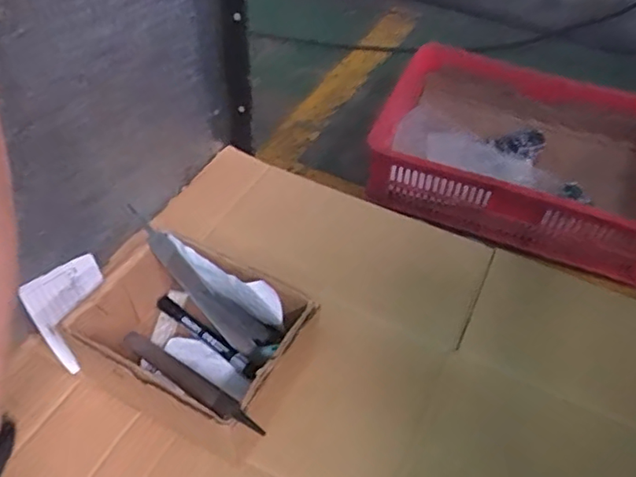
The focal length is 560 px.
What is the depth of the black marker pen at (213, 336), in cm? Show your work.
Opposite edges: (158, 299), (256, 373)
Real size parallel to the image plane ≈ 13.0 cm
Size in pixels = √((256 - 158)² + (373 - 299)²) = 123 px
Distance from the camera = focal length × real size / size in pixels = 560 × 13.0 / 123 = 59.2 cm
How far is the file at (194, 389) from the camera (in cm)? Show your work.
Opposite edges: (125, 337), (265, 435)
Real size parallel to the image plane ≈ 16.1 cm
Size in pixels = √((265 - 125)² + (435 - 337)²) = 171 px
Distance from the camera = focal length × real size / size in pixels = 560 × 16.1 / 171 = 52.7 cm
